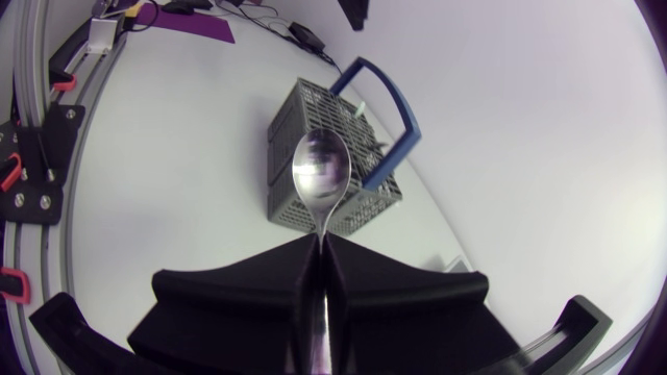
Estimate the distance between the camera and the point at x=408, y=238.
From the lens, the point at x=408, y=238 is about 0.495 metres away.

Is the camera closer to the point at x=339, y=125 than to the point at x=250, y=48?
yes

Q: distance between the point at x=240, y=119 and the point at x=334, y=17?
Straight-line distance, the point at x=240, y=119 to the point at x=334, y=17: 1.064 metres.

is the camera less than 2 metres away from the point at x=334, y=17
yes

what is distance of the point at x=412, y=77 to the camera
Seen from the camera, the point at x=412, y=77 lies at a depth of 0.808 metres.

depth from camera for the point at x=240, y=119
Measured from the camera, the point at x=240, y=119 is 0.411 metres away.

Measure the straight-line distance from the point at x=250, y=48 to the point at x=412, y=77.
A string stretched from the point at x=250, y=48 to the point at x=412, y=77 would measure 0.593 metres.

What depth would a depth sensor at the camera report for the point at x=464, y=267?
The camera sees the point at x=464, y=267 at a depth of 0.463 metres.

